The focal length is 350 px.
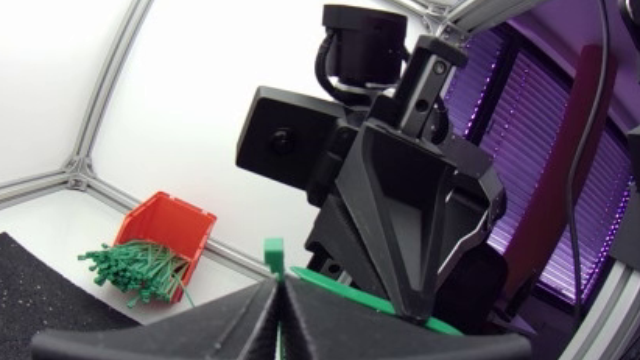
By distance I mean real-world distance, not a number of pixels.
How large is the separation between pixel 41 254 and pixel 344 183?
1.952 ft

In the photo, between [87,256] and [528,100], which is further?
[528,100]

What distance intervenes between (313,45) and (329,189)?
2.230 feet

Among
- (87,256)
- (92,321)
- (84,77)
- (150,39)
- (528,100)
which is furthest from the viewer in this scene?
(528,100)

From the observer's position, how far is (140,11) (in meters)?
0.723

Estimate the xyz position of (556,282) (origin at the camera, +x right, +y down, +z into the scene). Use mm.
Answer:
(2270, 930, 2696)

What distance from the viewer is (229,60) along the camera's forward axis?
0.780m

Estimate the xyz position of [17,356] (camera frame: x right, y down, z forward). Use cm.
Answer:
(-34.7, 20.7, 26.0)

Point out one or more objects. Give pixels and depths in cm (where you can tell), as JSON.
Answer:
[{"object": "red box", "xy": [170, 225], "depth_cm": 71.6}, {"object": "tie", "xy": [276, 259]}]

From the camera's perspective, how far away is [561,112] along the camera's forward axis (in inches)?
96.21

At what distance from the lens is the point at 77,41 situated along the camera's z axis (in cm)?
59.5

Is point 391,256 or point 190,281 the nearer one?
point 391,256

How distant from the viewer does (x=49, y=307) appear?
0.365 meters

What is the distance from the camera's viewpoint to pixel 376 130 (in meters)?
0.150

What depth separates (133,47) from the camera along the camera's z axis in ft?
2.496

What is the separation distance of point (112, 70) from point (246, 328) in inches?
35.32

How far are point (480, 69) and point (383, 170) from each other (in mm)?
2746

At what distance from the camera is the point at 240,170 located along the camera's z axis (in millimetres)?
823
